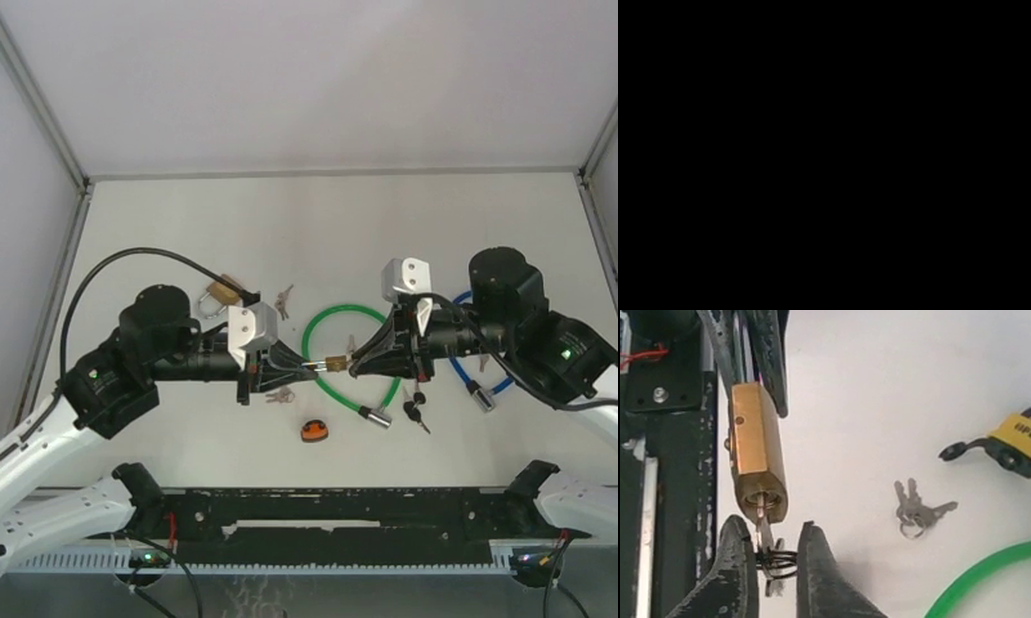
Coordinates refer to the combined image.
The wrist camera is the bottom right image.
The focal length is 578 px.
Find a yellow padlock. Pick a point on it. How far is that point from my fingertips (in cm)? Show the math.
Where the fingertips would meet: pixel (781, 535), depth: about 14.9 cm
Yellow padlock: pixel (1021, 442), depth: about 45.5 cm
Ahead = object depth - fingertip depth = 45.5 - 14.9 = 30.6 cm
Right of the fingertips: about 18.7 cm
Down from the fingertips: about -3.9 cm
Total distance = sqrt(ahead^2 + right^2 + down^2) = sqrt(30.6^2 + 18.7^2 + (-3.9)^2) = 36.1 cm
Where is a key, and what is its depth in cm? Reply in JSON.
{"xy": [764, 537], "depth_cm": 13.0}
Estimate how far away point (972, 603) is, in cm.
43.3
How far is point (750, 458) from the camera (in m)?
0.131
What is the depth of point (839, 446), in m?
0.500
